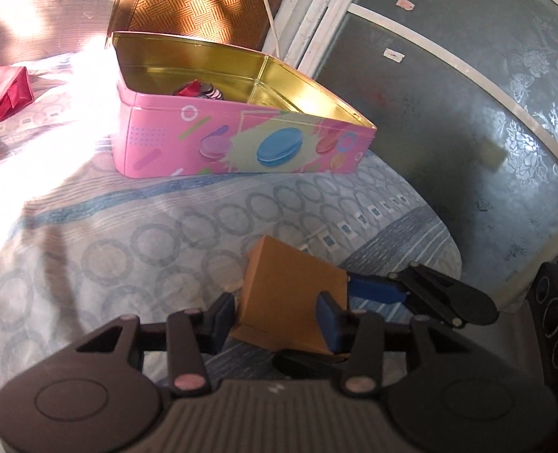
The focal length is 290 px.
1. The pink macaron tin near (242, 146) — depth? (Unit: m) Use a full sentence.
The pink macaron tin near (242, 146) is at a depth of 0.228m.
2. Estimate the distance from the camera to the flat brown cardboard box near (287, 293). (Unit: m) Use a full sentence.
Seen from the camera, the flat brown cardboard box near (287, 293) lies at a depth of 0.141m.
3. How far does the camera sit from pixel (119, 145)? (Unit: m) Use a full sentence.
Seen from the camera, pixel (119, 145) lies at a depth of 0.180m.
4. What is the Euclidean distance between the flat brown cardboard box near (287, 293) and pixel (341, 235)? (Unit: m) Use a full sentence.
The straight-line distance between the flat brown cardboard box near (287, 293) and pixel (341, 235) is 0.114m.
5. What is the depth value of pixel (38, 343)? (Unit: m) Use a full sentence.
Along the camera's viewing axis, pixel (38, 343) is 0.087m out.
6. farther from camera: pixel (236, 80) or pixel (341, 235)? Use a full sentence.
Out of pixel (236, 80) and pixel (341, 235), the one further from the camera is pixel (236, 80).
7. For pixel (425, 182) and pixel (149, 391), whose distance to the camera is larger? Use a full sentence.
Of the pair pixel (425, 182) and pixel (149, 391), the one farther out is pixel (425, 182).
